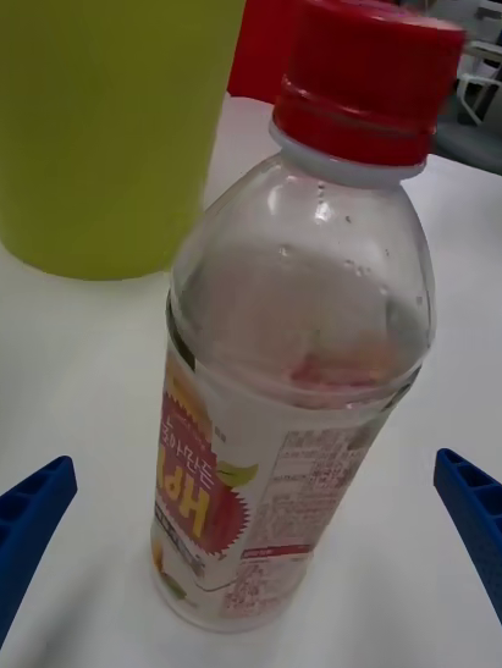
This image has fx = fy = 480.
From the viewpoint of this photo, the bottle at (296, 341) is 0.098 meters away.
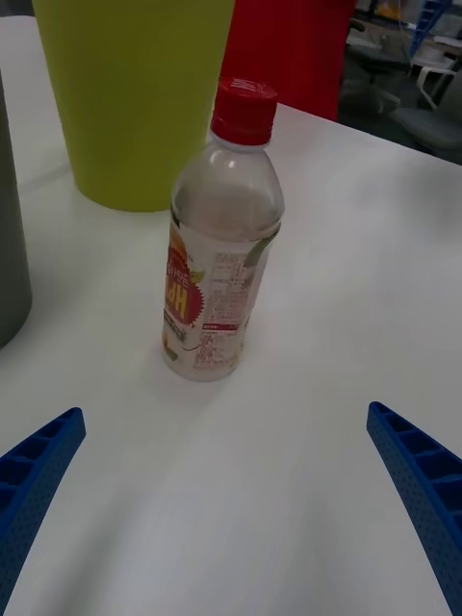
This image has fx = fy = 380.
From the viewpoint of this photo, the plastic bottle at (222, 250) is 0.212 meters away.
